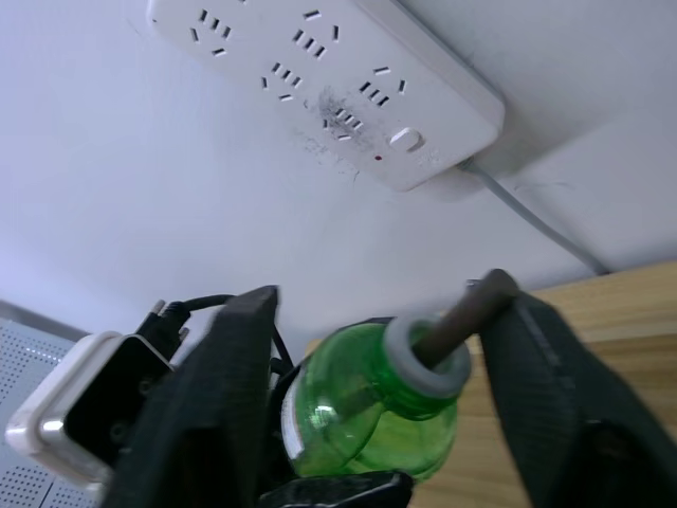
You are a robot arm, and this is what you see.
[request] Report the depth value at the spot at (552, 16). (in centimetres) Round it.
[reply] 18 cm, roughly.
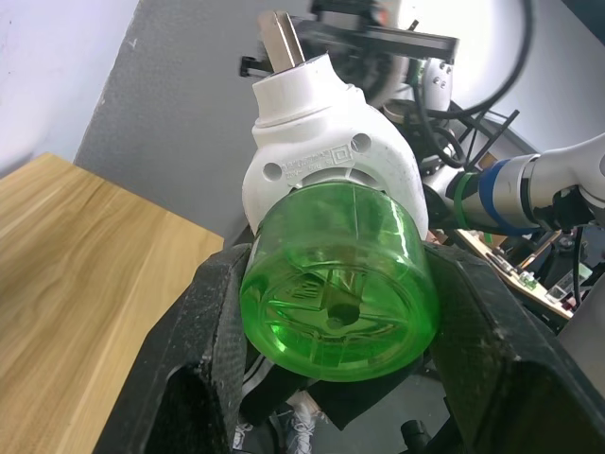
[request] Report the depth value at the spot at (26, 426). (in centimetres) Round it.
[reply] 27 cm, roughly.
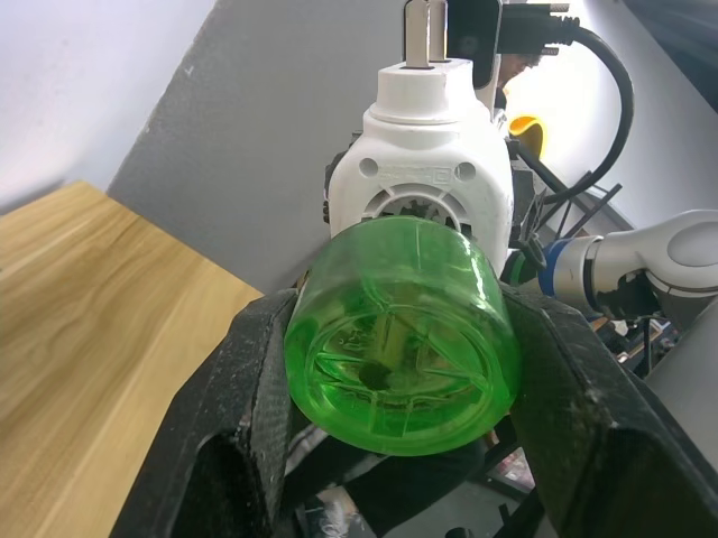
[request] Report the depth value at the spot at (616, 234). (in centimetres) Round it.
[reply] 32 cm, roughly.
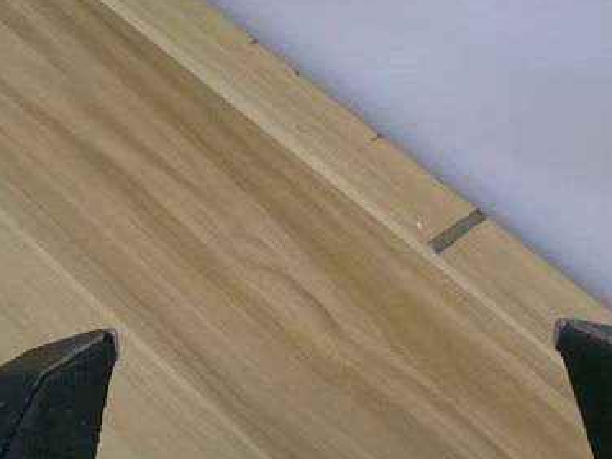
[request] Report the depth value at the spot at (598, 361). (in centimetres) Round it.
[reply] 9 cm, roughly.
